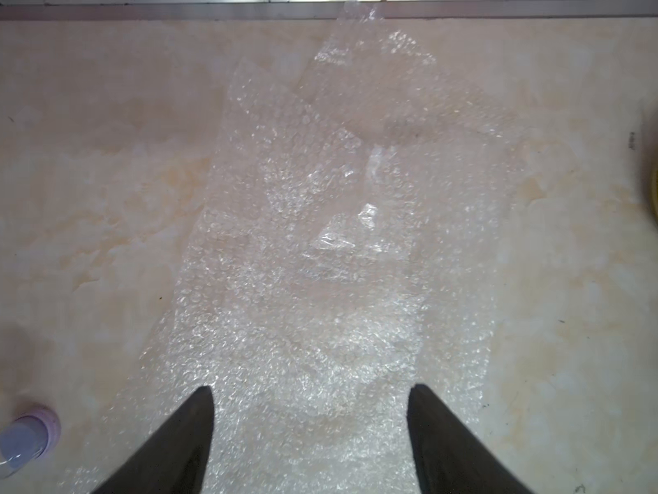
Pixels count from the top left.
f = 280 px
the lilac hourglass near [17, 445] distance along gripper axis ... 80mm
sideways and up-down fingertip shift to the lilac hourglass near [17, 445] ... left 257mm, down 170mm
